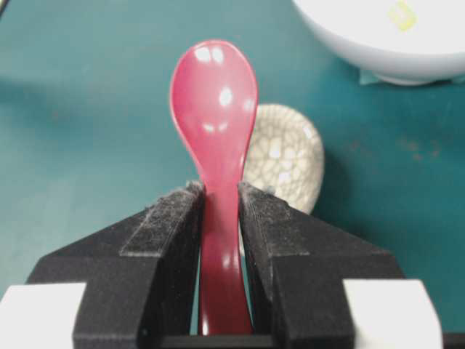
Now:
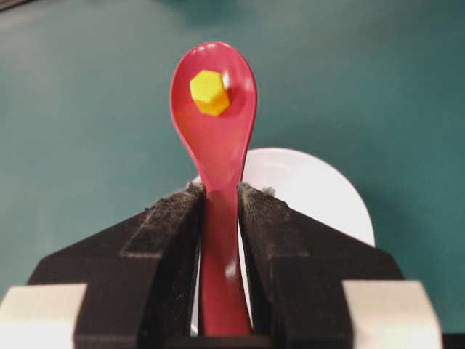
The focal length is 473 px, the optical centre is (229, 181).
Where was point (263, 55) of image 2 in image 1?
out of view
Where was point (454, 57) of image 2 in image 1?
out of view
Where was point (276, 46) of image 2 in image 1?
out of view
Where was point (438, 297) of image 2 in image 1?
out of view
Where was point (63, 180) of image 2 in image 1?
out of view
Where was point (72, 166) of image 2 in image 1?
out of view
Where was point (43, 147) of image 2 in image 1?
out of view
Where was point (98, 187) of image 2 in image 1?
out of view
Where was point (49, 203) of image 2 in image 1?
out of view
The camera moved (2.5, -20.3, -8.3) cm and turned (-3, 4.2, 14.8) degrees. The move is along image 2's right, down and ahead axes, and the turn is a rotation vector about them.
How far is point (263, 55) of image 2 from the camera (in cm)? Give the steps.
Same point in image 1: out of view, so can't triangulate
Estimated depth ≈ 48.5 cm
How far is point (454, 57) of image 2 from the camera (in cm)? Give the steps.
Same point in image 1: out of view, so can't triangulate
Estimated depth ≈ 43.2 cm
